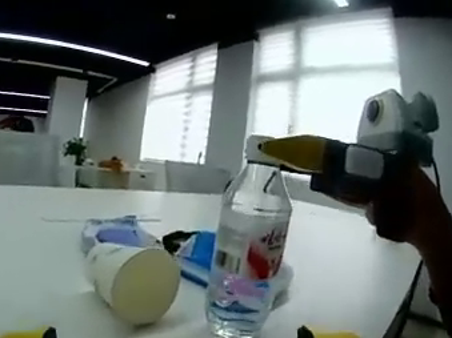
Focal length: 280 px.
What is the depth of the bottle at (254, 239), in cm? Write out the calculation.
True size ≈ 5.5 cm
Endpoints: (218, 233), (284, 244)
Size in pixels = √((284 - 218)² + (244 - 233)²) = 67 px
Depth = focal length · true size / size in pixels = 280 · 5.5 / 67 = 23.0 cm
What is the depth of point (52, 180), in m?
1.39
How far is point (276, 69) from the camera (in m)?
2.77
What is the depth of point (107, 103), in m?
5.93
